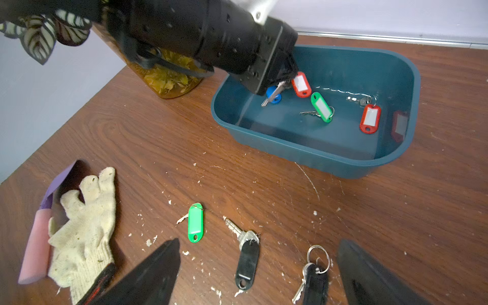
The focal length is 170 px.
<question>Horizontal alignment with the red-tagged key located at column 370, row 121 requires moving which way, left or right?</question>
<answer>right</answer>
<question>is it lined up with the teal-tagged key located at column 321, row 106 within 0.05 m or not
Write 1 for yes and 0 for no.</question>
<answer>0</answer>
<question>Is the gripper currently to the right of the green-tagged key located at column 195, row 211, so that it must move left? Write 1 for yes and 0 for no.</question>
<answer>1</answer>
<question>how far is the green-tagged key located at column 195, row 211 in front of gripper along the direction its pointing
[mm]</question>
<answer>128</answer>
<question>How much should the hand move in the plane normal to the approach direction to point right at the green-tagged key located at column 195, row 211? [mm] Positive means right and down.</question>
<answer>(-82, 99)</answer>
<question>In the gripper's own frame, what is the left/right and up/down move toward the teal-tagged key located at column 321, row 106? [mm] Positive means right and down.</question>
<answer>(106, -30)</answer>
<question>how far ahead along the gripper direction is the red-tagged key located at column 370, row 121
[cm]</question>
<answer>17.8</answer>
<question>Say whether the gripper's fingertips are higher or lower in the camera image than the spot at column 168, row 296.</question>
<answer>higher</answer>
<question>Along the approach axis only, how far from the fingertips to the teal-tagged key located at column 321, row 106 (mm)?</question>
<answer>203</answer>
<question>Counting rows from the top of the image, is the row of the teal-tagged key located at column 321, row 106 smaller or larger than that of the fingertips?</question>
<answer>smaller</answer>
